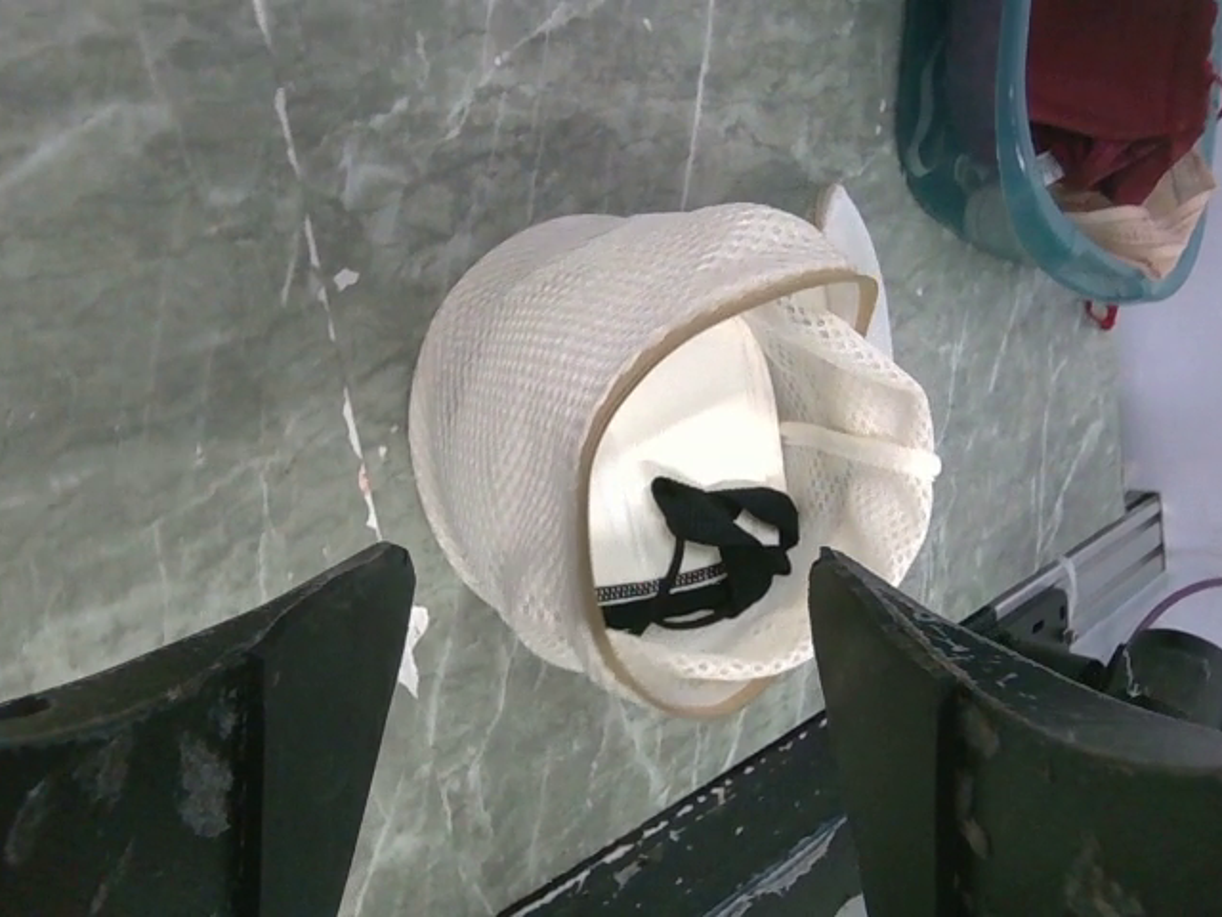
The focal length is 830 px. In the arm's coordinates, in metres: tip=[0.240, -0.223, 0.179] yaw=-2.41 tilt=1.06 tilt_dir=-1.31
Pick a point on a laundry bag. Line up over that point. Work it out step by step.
Laundry bag: pixel (669, 428)
Where the gripper would land: (314, 511)
Error right in the picture ≈ 0.120 m
Error up in the picture ≈ 0.032 m
Picture right, in the arm's axes = (cos(yaw), sin(yaw)) = (cos(-2.41), sin(-2.41)) = (-0.744, -0.668)
Picture up, in the arm's axes = (-sin(yaw), cos(yaw)) = (0.668, -0.744)
Move = error right × picture right + error up × picture up = 0.120 × (-0.744, -0.668) + 0.032 × (0.668, -0.744) = (-0.068, -0.104) m
New position = tip + move = (0.240, -0.223) + (-0.068, -0.104) = (0.172, -0.327) m
Distance to move = √((-0.068)² + (-0.104)²) = 0.124 m
Already lined up (within 0.02 m)? 0.124 ≥ 0.02, so no
